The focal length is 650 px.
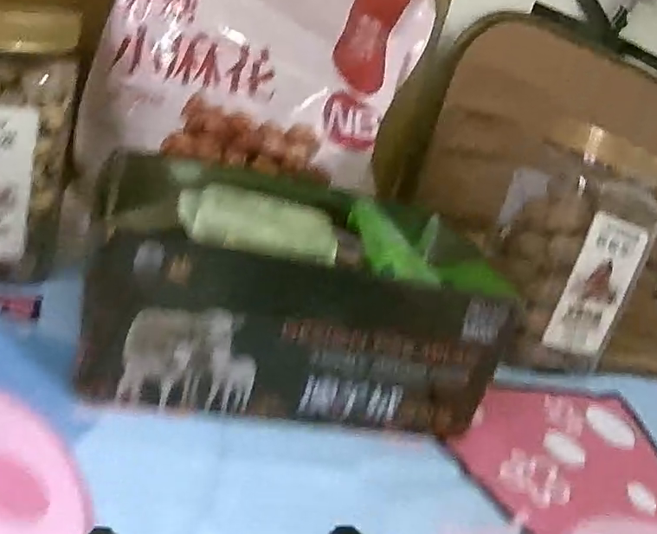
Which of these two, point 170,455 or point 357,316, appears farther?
point 357,316

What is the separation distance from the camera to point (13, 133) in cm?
29.1

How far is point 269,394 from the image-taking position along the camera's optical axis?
0.279 metres

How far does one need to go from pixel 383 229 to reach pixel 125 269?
0.163m

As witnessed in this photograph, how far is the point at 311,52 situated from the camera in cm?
39.4

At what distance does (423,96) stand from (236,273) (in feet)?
0.973

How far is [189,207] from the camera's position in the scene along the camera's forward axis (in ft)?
1.010

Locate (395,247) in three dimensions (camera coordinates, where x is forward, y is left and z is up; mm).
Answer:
(346, -36, 11)

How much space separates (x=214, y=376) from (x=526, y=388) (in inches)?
8.80

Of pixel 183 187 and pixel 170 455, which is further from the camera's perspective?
pixel 183 187

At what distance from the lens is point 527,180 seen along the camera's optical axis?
0.440 m

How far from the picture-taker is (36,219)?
324mm

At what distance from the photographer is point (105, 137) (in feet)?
1.194

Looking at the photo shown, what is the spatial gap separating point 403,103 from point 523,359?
21.0 centimetres

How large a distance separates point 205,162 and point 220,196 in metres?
0.039

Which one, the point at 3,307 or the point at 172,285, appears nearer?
the point at 172,285

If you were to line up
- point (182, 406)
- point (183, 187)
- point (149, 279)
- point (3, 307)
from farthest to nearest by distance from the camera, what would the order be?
1. point (183, 187)
2. point (3, 307)
3. point (182, 406)
4. point (149, 279)

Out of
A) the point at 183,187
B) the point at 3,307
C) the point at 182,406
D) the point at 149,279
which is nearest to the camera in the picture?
the point at 149,279

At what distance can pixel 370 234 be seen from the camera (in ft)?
1.159

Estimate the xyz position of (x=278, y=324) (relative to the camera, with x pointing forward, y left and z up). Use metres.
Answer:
(0.265, 0.021, -0.024)

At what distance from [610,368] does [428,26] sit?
0.291m

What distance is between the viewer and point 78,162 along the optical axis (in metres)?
0.372

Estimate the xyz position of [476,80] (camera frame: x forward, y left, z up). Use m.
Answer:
(0.486, -0.118, 0.149)
